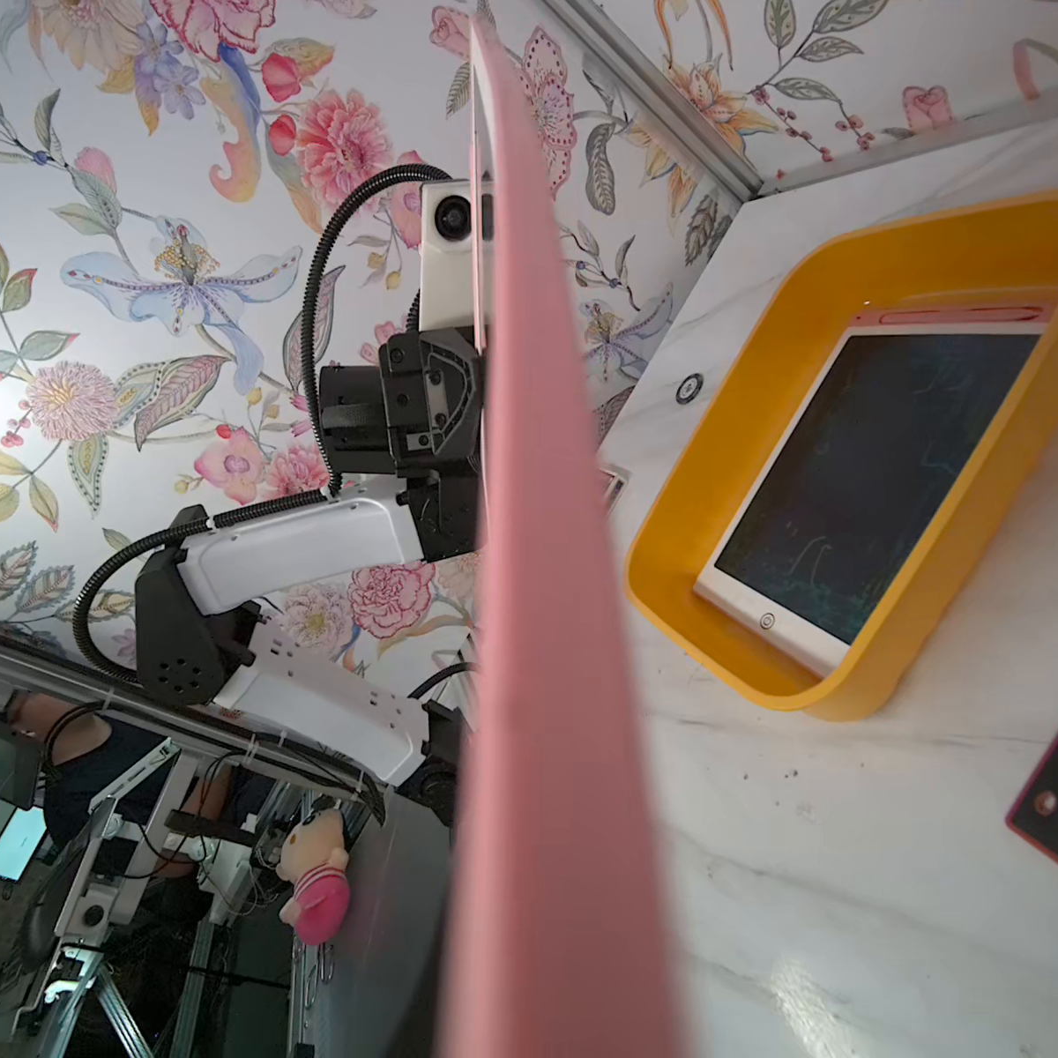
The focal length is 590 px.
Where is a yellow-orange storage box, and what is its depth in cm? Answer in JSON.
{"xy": [769, 368], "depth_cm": 54.6}
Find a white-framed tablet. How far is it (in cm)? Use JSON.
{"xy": [879, 487], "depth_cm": 44.8}
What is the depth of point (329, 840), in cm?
94.3
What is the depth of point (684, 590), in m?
0.554
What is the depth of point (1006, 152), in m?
0.496
